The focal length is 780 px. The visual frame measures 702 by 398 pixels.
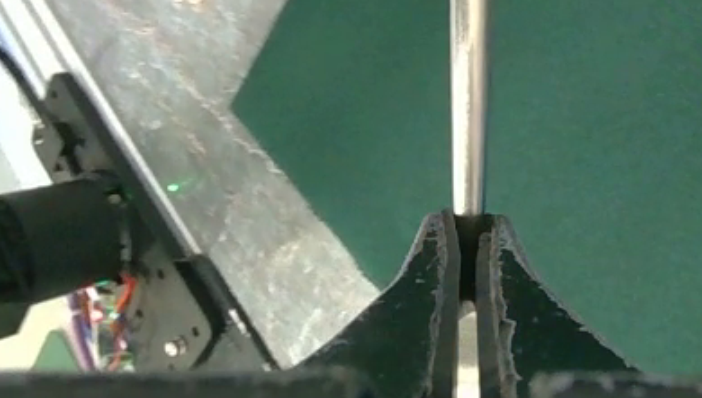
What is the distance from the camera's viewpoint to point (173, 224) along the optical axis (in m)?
0.46

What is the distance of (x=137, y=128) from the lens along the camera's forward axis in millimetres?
466

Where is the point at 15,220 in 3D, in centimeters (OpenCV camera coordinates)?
(-16.9, 1.0, 43.3)

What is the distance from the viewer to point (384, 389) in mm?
72

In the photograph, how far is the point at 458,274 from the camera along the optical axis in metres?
0.11

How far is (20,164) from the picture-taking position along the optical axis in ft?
1.90

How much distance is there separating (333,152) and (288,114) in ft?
0.09

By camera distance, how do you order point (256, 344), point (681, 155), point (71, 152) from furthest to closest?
point (71, 152) > point (256, 344) > point (681, 155)

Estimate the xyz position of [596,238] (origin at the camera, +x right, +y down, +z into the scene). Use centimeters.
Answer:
(8.4, 1.4, 25.7)

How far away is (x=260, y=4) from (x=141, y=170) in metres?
0.15

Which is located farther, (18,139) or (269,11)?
(18,139)

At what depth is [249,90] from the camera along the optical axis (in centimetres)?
34.9

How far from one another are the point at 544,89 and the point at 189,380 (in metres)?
0.24

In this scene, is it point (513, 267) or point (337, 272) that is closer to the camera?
point (513, 267)

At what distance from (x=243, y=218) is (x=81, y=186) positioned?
0.11 metres

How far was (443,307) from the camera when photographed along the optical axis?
0.10m

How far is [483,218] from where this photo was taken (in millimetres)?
136

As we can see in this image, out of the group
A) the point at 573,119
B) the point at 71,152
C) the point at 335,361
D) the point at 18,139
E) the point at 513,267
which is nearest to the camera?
the point at 335,361

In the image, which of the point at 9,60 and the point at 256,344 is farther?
the point at 9,60

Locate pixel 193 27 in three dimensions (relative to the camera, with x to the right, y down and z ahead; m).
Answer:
(-0.078, -0.088, 0.409)

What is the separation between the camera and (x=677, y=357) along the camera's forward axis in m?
0.24

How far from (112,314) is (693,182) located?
0.37 metres

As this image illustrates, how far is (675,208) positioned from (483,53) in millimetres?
124
